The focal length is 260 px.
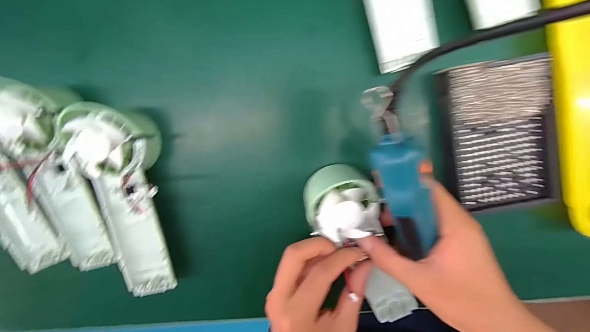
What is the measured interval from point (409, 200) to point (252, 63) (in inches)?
13.61

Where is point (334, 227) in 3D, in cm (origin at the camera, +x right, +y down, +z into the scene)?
(3.4, 5.2, 22.1)

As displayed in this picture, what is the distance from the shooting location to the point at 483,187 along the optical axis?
0.255 m

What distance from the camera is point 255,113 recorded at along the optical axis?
1.488 ft

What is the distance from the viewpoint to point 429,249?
0.209m

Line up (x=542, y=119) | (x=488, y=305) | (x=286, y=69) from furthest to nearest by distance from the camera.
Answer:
1. (x=286, y=69)
2. (x=542, y=119)
3. (x=488, y=305)

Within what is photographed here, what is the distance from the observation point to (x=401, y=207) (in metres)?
0.194

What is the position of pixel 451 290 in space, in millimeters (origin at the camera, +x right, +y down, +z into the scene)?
(122, 97, 205)

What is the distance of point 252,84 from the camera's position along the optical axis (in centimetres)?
43.8

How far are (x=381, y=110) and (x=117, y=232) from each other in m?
0.252

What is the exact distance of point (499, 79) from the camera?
0.230 metres

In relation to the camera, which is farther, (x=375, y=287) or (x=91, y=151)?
(x=375, y=287)

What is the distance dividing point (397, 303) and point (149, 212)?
268 mm

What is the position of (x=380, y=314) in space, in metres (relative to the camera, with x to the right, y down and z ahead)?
(0.090, 0.157, 0.277)

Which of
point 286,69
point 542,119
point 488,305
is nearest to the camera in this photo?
point 488,305

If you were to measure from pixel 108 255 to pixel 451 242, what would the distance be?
1.023ft

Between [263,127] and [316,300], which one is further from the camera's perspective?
[263,127]

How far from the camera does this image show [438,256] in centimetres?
20.8

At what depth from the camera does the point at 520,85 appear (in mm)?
233

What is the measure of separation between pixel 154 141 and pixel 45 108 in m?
0.083

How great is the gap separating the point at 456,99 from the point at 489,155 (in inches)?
2.56

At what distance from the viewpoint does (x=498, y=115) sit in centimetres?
24.1

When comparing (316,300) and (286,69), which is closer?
(316,300)
